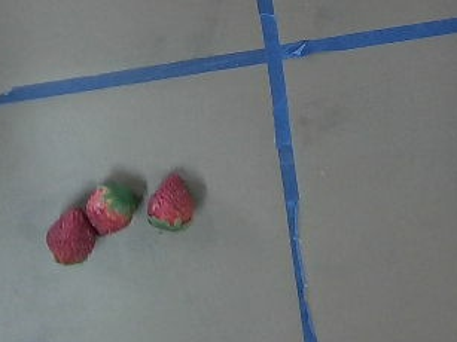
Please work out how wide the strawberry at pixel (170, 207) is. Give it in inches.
Somewhere near 1.2 in.

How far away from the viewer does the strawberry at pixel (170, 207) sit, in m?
Close to 0.442 m.

